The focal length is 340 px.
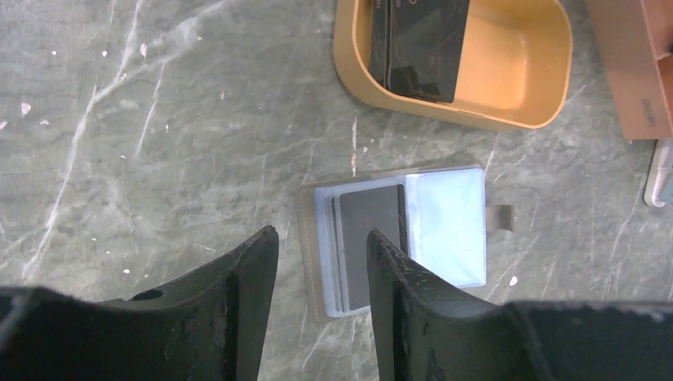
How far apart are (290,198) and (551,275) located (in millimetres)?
289

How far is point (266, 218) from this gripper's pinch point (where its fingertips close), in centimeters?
9.4

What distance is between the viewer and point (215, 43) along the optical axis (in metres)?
0.211

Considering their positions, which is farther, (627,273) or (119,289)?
(627,273)

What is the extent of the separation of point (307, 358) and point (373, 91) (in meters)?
0.196

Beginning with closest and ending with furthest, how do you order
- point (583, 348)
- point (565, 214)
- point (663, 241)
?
1. point (583, 348)
2. point (565, 214)
3. point (663, 241)

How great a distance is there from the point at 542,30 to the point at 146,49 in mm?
296

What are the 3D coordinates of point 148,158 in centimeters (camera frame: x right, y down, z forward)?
(-11.1, -2.0, 20.3)

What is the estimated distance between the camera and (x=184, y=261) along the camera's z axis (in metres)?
0.216

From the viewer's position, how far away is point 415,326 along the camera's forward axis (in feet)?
0.204

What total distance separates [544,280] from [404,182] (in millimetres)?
207

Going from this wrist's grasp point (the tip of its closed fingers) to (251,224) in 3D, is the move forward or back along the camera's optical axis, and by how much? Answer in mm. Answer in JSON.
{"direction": "forward", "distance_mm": 81}

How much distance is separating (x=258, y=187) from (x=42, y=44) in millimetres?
138

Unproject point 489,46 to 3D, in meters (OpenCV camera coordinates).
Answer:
(0.130, -0.123, 0.287)

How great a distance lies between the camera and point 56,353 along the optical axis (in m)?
0.036

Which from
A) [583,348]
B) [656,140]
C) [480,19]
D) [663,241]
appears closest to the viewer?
[583,348]

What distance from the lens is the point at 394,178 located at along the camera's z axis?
0.834 feet

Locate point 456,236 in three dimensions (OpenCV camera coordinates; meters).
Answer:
(0.094, 0.034, 0.266)

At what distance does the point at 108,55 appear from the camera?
0.191m

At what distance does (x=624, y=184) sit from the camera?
38.2 centimetres

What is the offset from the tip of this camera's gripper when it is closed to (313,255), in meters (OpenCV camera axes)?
(-0.009, 0.028, 0.097)

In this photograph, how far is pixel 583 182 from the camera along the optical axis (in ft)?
1.165

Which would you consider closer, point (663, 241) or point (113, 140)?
point (113, 140)

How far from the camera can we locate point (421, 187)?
0.262 m

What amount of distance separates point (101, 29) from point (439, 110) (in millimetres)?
208

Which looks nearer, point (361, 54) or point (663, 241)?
point (361, 54)

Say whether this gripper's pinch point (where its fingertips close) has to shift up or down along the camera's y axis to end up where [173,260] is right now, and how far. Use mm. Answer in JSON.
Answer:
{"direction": "down", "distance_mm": 25}
